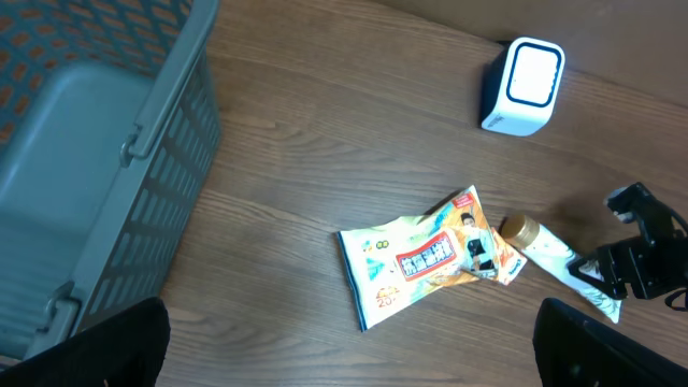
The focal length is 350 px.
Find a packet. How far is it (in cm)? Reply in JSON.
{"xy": [419, 254], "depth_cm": 47.1}
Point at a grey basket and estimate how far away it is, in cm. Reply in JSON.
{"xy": [111, 119], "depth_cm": 47.3}
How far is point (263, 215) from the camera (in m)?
0.494
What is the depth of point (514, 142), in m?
0.570
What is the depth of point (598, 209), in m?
0.570
